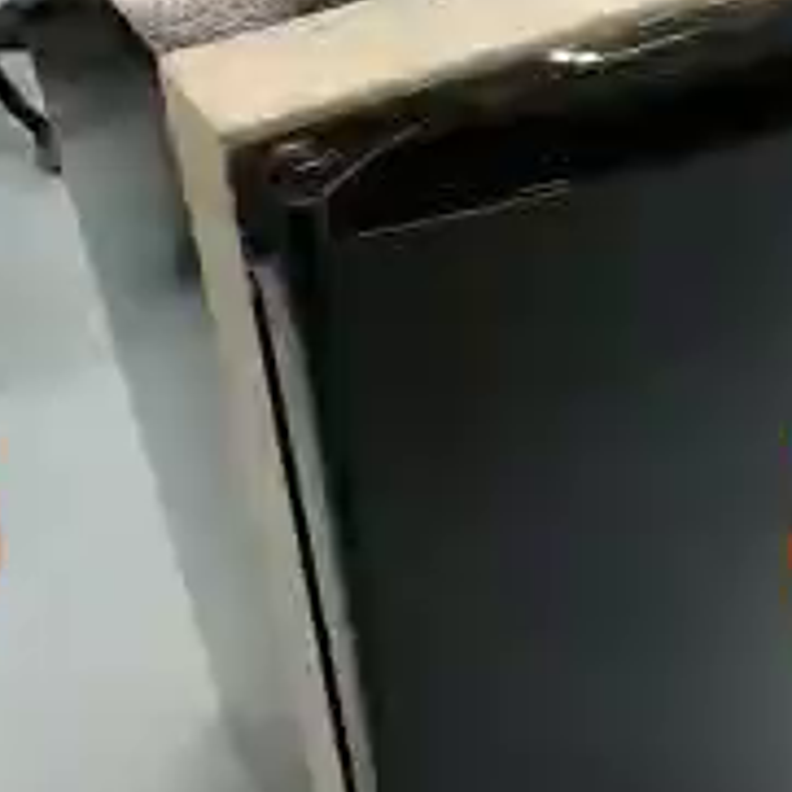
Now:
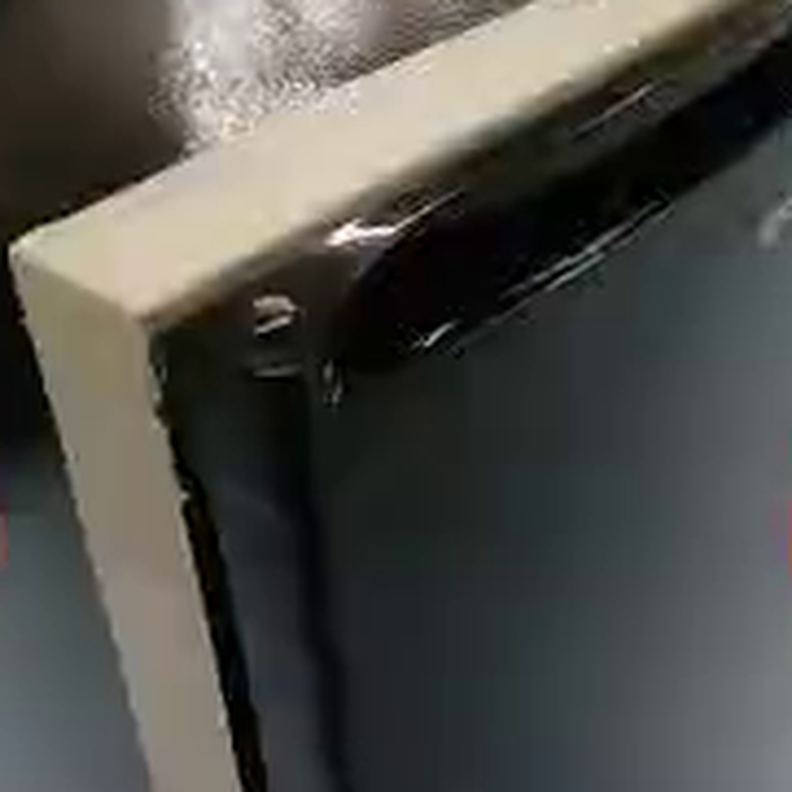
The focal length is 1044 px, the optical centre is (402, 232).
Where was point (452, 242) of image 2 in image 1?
[498, 129]
